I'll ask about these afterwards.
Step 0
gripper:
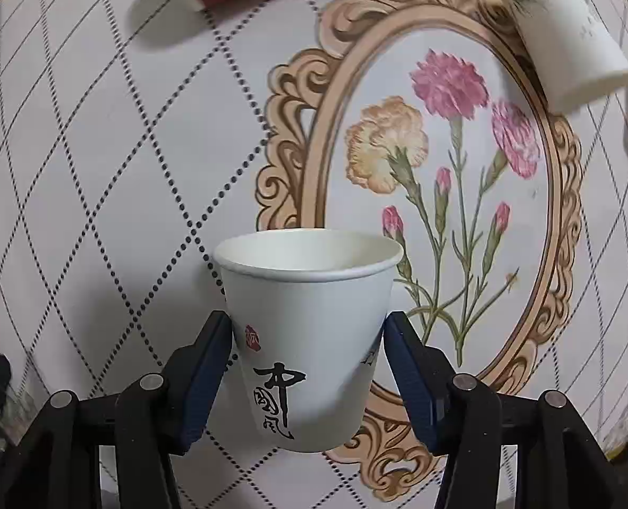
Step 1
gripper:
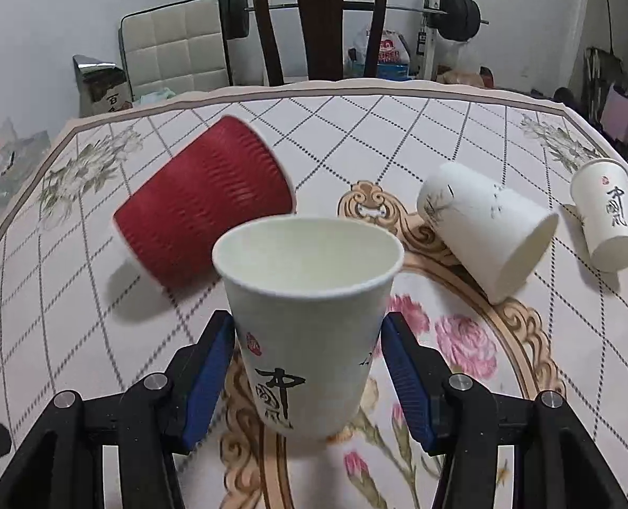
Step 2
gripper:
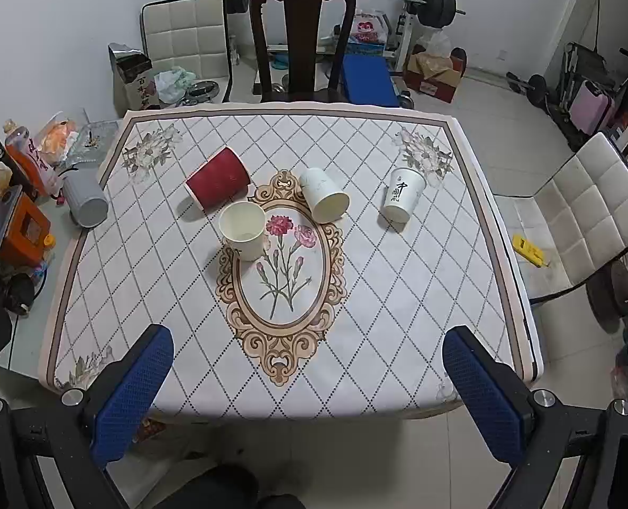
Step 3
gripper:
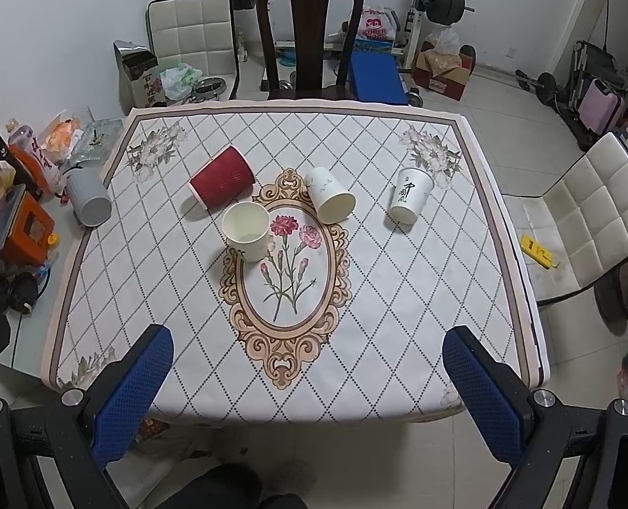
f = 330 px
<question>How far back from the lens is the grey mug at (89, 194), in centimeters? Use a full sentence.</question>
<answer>The grey mug at (89, 194) is at a depth of 50.9 centimeters.</answer>
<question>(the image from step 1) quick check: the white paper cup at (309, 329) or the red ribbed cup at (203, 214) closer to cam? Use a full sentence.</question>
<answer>Of the white paper cup at (309, 329) and the red ribbed cup at (203, 214), the one in front from the camera's view is the white paper cup.</answer>
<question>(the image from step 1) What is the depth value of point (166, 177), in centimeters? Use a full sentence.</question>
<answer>From the lens, point (166, 177) is about 18.2 centimeters away.</answer>
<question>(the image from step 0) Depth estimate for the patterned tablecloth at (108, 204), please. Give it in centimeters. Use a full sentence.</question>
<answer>Seen from the camera, the patterned tablecloth at (108, 204) lies at a depth of 15.6 centimeters.</answer>
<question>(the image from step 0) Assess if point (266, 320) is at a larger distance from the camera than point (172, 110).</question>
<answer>no</answer>
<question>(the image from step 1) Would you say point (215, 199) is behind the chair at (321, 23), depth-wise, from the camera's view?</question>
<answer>no</answer>
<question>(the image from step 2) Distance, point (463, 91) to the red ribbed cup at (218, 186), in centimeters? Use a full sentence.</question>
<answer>A straight line from point (463, 91) to the red ribbed cup at (218, 186) would be 244.1 centimeters long.</answer>
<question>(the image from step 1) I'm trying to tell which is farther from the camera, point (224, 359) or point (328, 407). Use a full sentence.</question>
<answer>When point (224, 359) and point (328, 407) are compared by camera distance, the farther is point (328, 407).</answer>
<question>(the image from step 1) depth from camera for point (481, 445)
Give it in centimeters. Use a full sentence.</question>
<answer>The camera sees point (481, 445) at a depth of 5.2 centimeters.</answer>
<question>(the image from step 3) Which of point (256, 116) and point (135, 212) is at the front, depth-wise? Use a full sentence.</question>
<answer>Weighing point (256, 116) against point (135, 212) for camera distance, the nearer is point (135, 212).</answer>
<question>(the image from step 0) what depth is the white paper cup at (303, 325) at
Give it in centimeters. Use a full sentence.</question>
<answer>The estimated depth of the white paper cup at (303, 325) from the camera is 9.9 centimeters.</answer>
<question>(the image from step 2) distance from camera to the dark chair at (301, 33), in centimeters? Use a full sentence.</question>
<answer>The distance from the camera to the dark chair at (301, 33) comes out to 110.3 centimeters.</answer>
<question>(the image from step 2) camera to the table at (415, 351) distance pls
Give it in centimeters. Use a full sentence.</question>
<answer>The scene depth at the table at (415, 351) is 49.3 centimeters.</answer>
